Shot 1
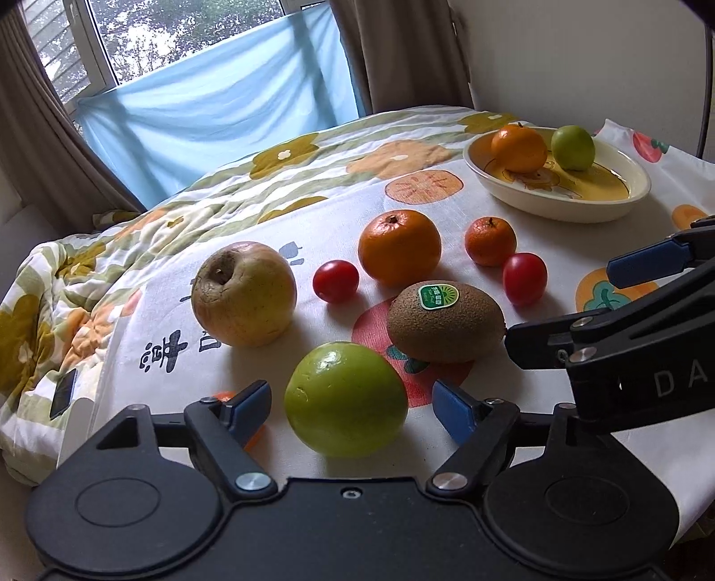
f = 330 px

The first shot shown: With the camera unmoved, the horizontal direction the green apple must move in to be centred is left.
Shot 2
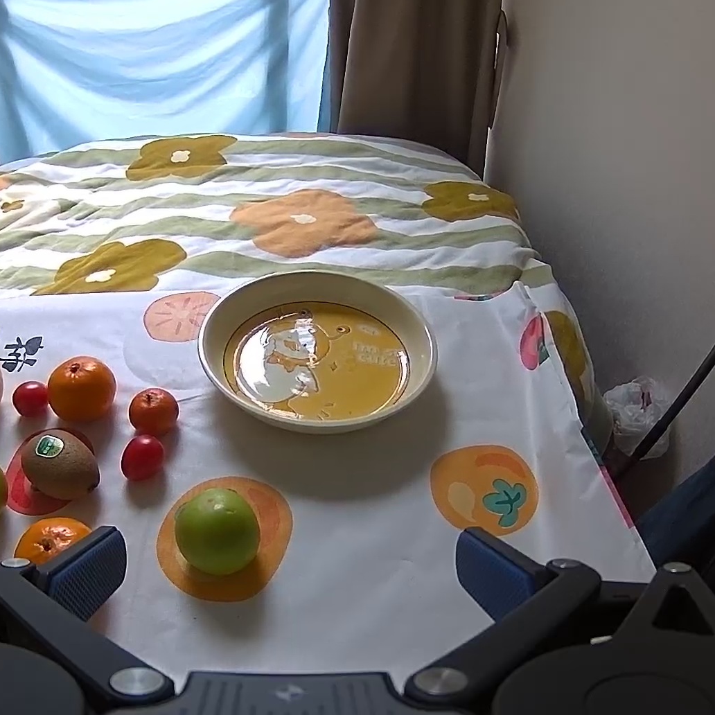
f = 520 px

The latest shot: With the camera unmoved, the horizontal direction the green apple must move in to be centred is right.
